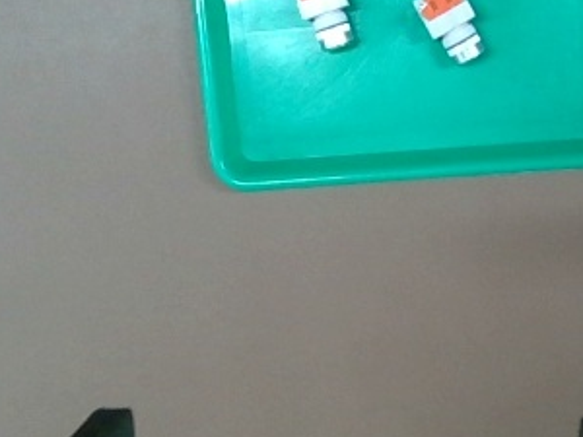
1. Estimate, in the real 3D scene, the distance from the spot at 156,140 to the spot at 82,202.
Close to 8.4 centimetres.
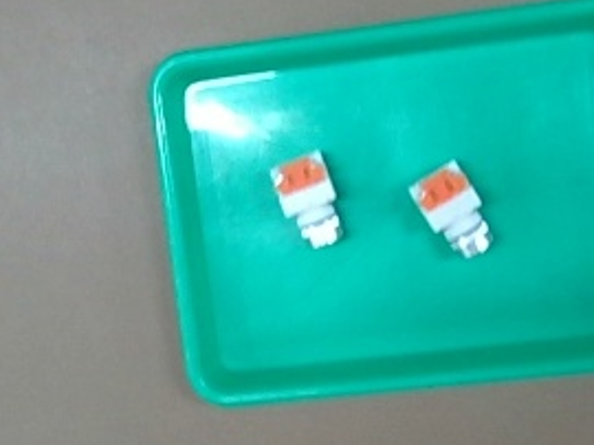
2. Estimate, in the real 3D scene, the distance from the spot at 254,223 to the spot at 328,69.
Close to 12.2 centimetres.
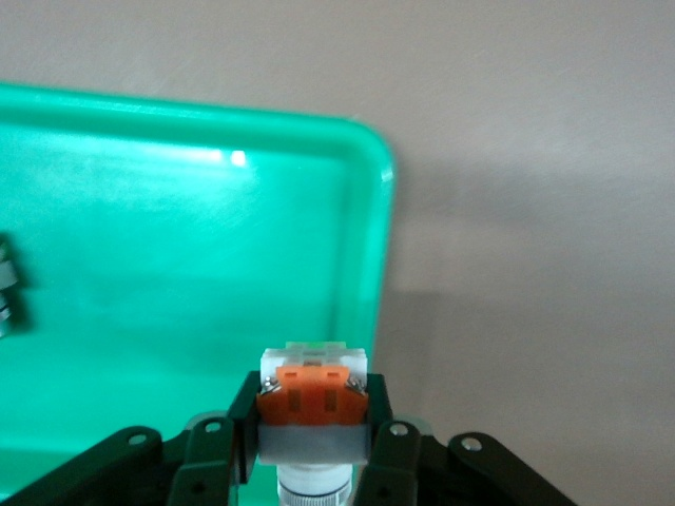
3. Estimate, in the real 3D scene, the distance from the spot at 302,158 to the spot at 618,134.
Close to 19.0 centimetres.
